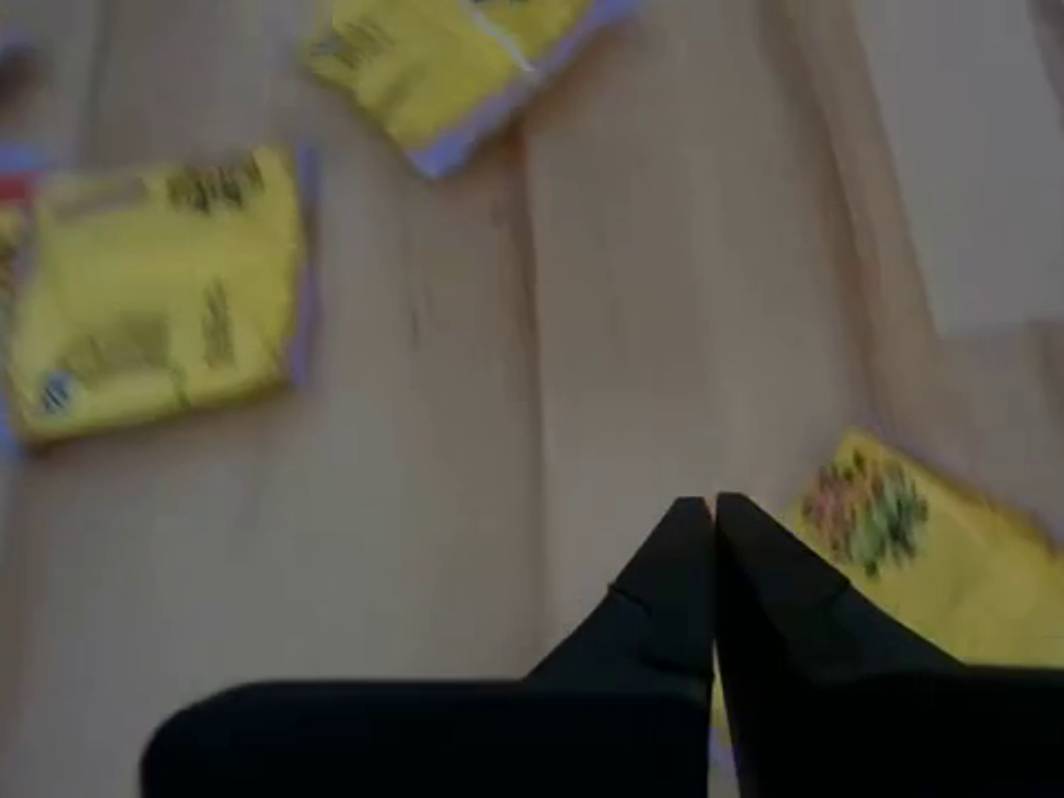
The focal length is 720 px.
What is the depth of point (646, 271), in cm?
17.9
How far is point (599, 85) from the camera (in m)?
0.198
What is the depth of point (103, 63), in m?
0.225
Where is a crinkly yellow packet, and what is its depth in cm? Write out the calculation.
Location: (165, 291)
Opposite edges: (17, 314), (309, 272)
Size in pixels = sqrt((309 - 17)^2 + (314 - 272)^2) = 295 px
True size ≈ 7.1 cm
Distance from the camera = focal length * true size / size in pixels = 720 * 7.1 / 295 = 17.3 cm
